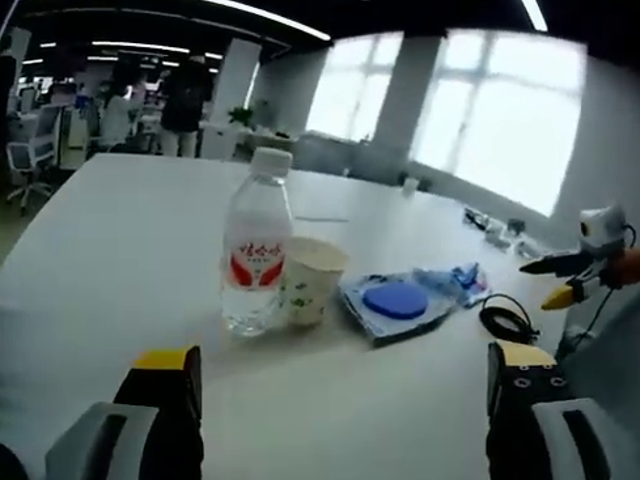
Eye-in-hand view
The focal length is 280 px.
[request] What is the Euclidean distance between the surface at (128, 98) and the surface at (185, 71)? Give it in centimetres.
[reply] Approximately 95.7 centimetres
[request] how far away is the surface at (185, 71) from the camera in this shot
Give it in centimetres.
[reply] Approximately 200.4 centimetres
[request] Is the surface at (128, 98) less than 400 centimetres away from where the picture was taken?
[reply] Yes
